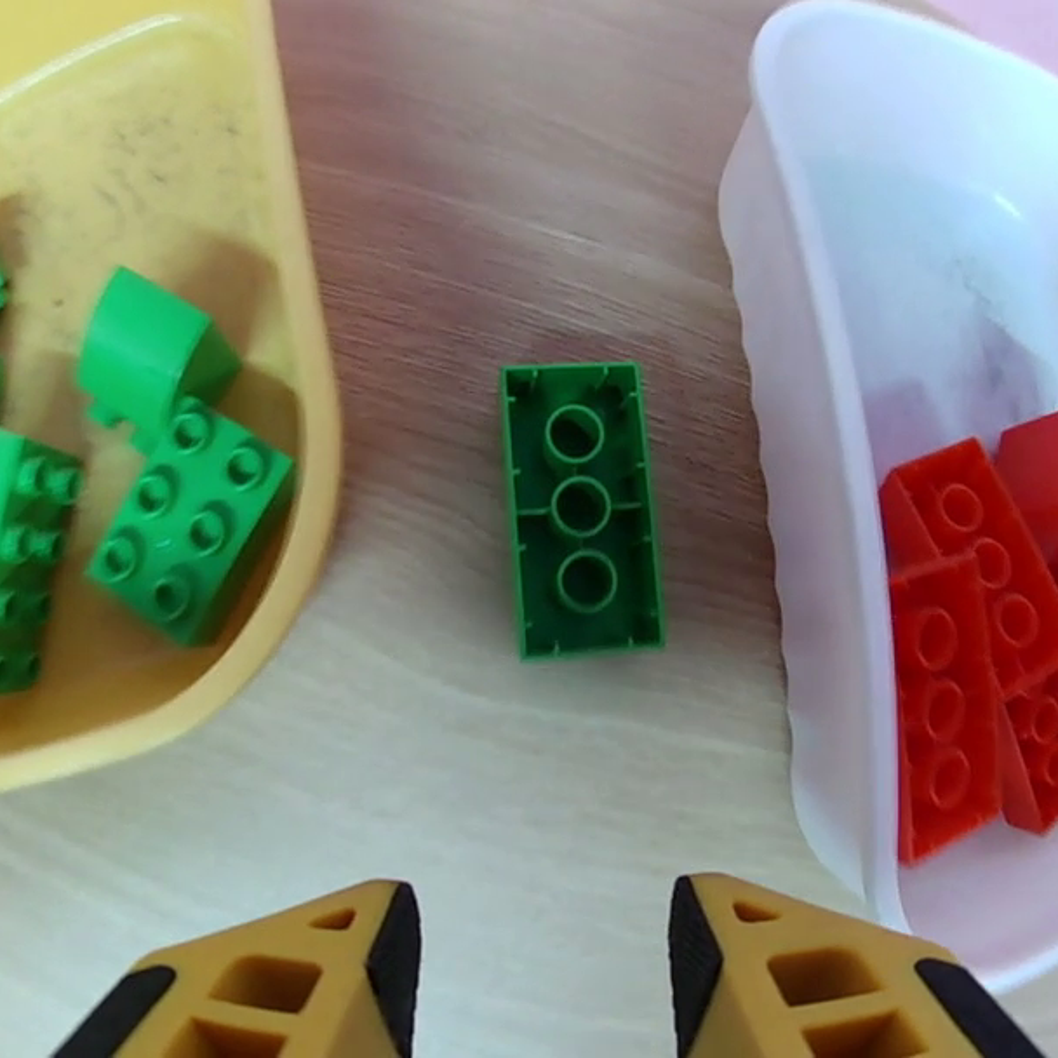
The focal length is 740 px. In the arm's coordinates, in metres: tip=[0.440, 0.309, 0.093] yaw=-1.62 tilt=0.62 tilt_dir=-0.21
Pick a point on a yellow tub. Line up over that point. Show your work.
Yellow tub: pixel (112, 134)
Going straight down, the gripper lands at: (504, 796)
Error right in the image ≈ -0.127 m
Error up in the image ≈ 0.192 m
Image right, in the arm's axes = (cos(yaw), sin(yaw)) = (cos(-1.62), sin(-1.62)) = (-0.049, -0.999)
Image up, in the arm's axes = (-sin(yaw), cos(yaw)) = (0.999, -0.049)
Move = error right * image right + error up * image up = -0.127 * (-0.049, -0.999) + 0.192 * (0.999, -0.049) = (0.198, 0.117) m
New position = tip + move = (0.440, 0.309) + (0.198, 0.117) = (0.638, 0.426) m
Length of the move = sqrt(0.198^2 + 0.117^2) = 0.230 m
Already lined up (within 0.02 m)? 0.230 >= 0.02, so no
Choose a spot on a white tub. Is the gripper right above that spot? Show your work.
White tub: pixel (957, 254)
Going straight down, the gripper lands at: (504, 796)
Error right in the image ≈ 0.150 m
Error up in the image ≈ 0.159 m
Image right, in the arm's axes = (cos(yaw), sin(yaw)) = (cos(-1.62), sin(-1.62)) = (-0.049, -0.999)
Image up, in the arm's axes = (-sin(yaw), cos(yaw)) = (0.999, -0.049)
Move = error right * image right + error up * image up = 0.150 * (-0.049, -0.999) + 0.159 * (0.999, -0.049) = (0.151, -0.158) m
New position = tip + move = (0.440, 0.309) + (0.151, -0.158) = (0.591, 0.151) m
Length of the move = sqrt(0.151^2 + (-0.158)^2) = 0.219 m
Lined up (within 0.02 m)? 0.219 >= 0.02, so no
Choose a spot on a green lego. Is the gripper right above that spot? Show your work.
Green lego: pixel (582, 512)
Going straight down, the gripper lands at: (504, 796)
Error right in the image ≈ 0.017 m
Error up in the image ≈ 0.066 m
Image right, in the arm's axes = (cos(yaw), sin(yaw)) = (cos(-1.62), sin(-1.62)) = (-0.049, -0.999)
Image up, in the arm's axes = (-sin(yaw), cos(yaw)) = (0.999, -0.049)
Move = error right * image right + error up * image up = 0.017 * (-0.049, -0.999) + 0.066 * (0.999, -0.049) = (0.065, -0.020) m
New position = tip + move = (0.440, 0.309) + (0.065, -0.020) = (0.505, 0.289) m
Length of the move = sqrt(0.065^2 + (-0.020)^2) = 0.068 m
Lined up (within 0.02 m)? 0.068 >= 0.02, so no
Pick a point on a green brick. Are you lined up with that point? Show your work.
Green brick: pixel (16, 486)
Going straight down, the gripper lands at: (504, 796)
Error right in the image ≈ -0.117 m
Error up in the image ≈ 0.070 m
Image right, in the arm's axes = (cos(yaw), sin(yaw)) = (cos(-1.62), sin(-1.62)) = (-0.049, -0.999)
Image up, in the arm's axes = (-sin(yaw), cos(yaw)) = (0.999, -0.049)
Move = error right * image right + error up * image up = -0.117 * (-0.049, -0.999) + 0.070 * (0.999, -0.049) = (0.076, 0.113) m
New position = tip + move = (0.440, 0.309) + (0.076, 0.113) = (0.516, 0.422) m
Length of the move = sqrt(0.076^2 + 0.113^2) = 0.136 m
Lined up (within 0.02 m)? 0.136 >= 0.02, so no
